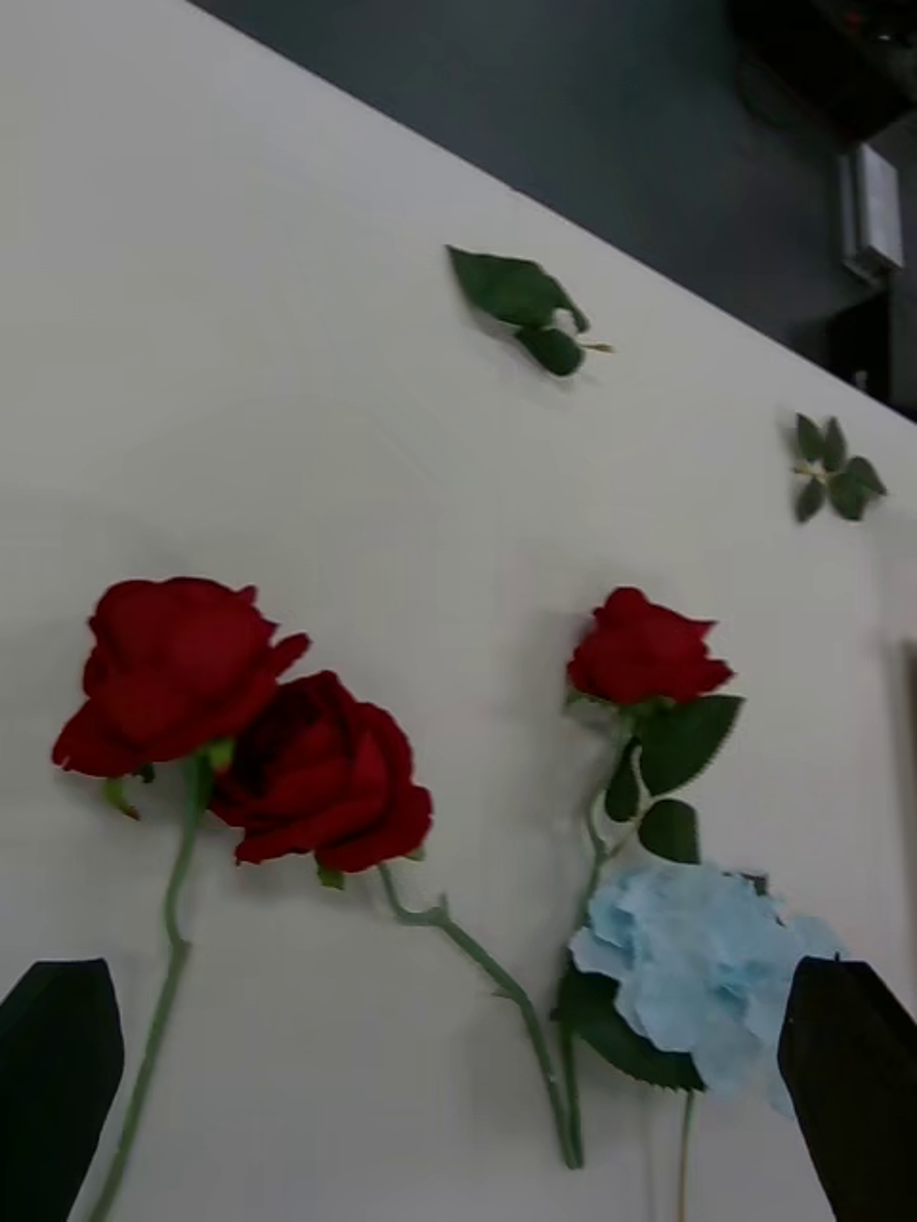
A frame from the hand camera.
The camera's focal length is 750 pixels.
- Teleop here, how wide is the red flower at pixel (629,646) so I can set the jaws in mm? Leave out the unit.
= 53
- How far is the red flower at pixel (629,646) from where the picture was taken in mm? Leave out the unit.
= 408
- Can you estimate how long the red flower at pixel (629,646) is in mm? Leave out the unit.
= 75
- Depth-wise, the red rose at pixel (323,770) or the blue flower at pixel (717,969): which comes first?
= red rose
